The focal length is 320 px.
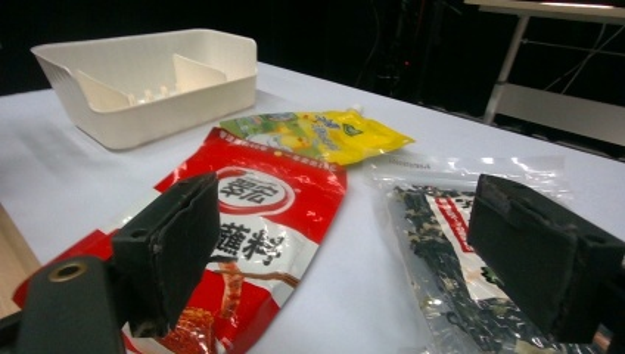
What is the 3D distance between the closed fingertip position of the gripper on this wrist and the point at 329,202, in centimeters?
16.5

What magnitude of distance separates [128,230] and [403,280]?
198mm

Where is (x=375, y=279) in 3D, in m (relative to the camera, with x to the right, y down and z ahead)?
(0.044, 0.071, 0.222)

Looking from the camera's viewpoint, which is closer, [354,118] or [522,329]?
[522,329]

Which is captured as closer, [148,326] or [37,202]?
[148,326]

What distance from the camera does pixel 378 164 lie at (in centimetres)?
33.3

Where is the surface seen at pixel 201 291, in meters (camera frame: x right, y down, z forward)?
(-0.065, 0.068, 0.188)

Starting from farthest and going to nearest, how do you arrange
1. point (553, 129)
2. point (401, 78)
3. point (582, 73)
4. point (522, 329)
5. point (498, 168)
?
point (401, 78), point (553, 129), point (582, 73), point (498, 168), point (522, 329)

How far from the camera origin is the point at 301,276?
0.217 metres

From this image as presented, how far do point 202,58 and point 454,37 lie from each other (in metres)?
1.794

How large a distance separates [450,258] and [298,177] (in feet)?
0.493

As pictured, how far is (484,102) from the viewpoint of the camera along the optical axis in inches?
76.33

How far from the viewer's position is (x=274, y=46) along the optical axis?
5.528 ft

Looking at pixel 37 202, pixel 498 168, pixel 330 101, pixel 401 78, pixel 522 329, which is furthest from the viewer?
pixel 401 78

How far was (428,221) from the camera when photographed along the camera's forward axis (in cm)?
23.7

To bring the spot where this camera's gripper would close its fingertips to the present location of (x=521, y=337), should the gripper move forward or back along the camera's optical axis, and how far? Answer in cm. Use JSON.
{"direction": "forward", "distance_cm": 3.8}

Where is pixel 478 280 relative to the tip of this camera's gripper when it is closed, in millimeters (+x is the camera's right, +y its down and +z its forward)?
(85, 52, 67)

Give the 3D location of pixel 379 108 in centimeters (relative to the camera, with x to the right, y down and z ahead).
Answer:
(10.6, -10.6, 50.1)

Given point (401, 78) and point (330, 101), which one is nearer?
point (330, 101)

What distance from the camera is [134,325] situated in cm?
6.6

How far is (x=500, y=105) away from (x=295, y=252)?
170.0 cm

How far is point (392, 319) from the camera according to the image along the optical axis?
19.7cm

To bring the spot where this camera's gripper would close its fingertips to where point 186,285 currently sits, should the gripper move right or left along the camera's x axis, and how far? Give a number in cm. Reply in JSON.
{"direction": "left", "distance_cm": 3.8}

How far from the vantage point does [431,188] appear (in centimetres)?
29.7

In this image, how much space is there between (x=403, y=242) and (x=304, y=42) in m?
1.548

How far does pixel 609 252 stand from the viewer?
0.190 feet

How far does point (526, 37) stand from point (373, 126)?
152.5 cm
